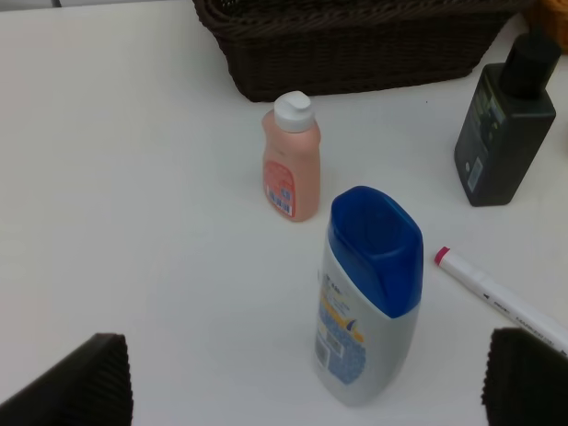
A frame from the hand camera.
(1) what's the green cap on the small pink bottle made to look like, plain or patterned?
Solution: The cap is white, and plain.
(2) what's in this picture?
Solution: A white tabletop with a few bottles, a marker-like pen and a dark woven basket at the back, seen between two dark gripper fingers.
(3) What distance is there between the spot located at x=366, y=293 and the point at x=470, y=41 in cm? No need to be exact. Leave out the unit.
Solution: 34
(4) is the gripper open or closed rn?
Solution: The gripper looks open, with its two dark fingers far apart.
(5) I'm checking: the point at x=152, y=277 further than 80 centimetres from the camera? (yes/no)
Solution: No.
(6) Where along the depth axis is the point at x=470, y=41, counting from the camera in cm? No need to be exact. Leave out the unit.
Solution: 51
